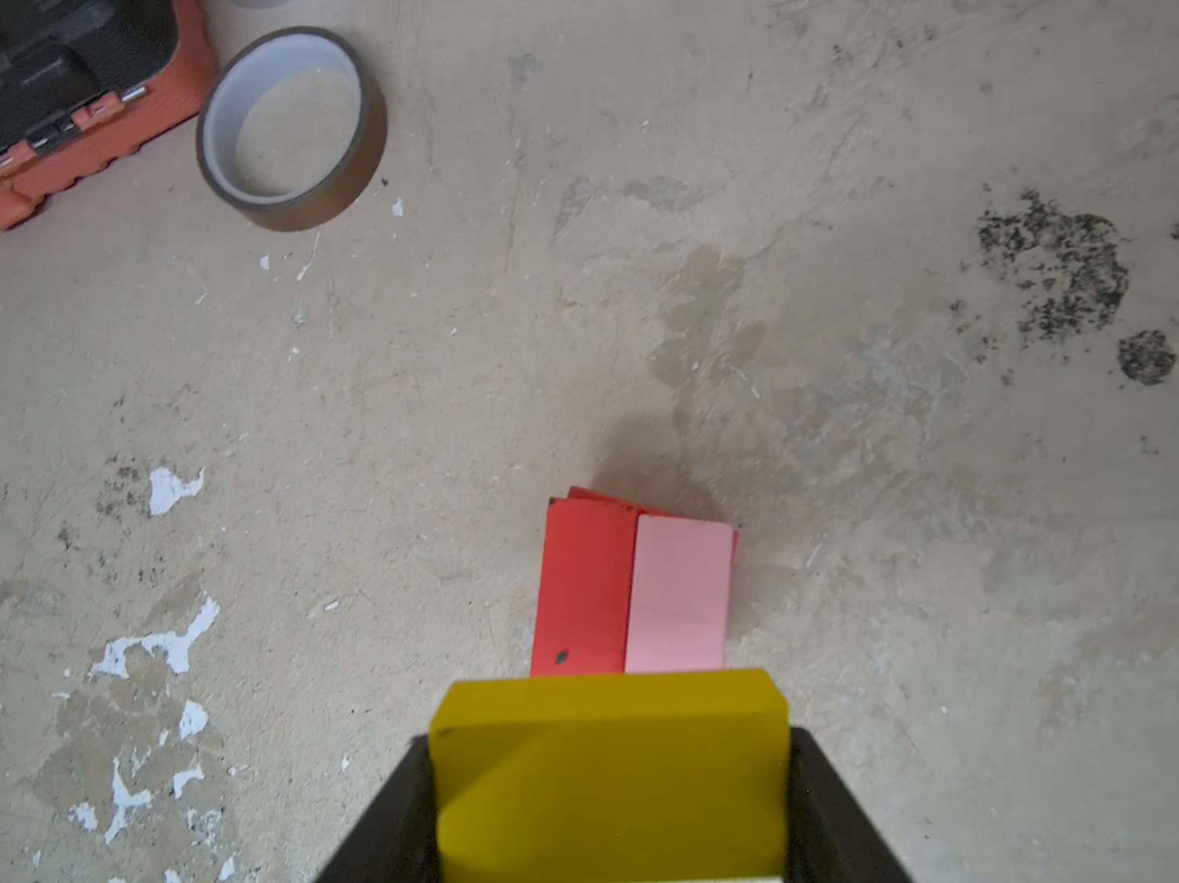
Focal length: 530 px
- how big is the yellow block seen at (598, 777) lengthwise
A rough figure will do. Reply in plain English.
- Probably 5 cm.
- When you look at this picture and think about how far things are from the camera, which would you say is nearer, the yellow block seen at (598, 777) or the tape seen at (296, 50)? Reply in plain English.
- Looks like the yellow block.
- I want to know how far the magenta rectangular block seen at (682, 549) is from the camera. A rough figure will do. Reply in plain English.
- It's about 16 cm away.
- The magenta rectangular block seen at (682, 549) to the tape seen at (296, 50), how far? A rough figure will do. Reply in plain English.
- My estimate is 29 cm.
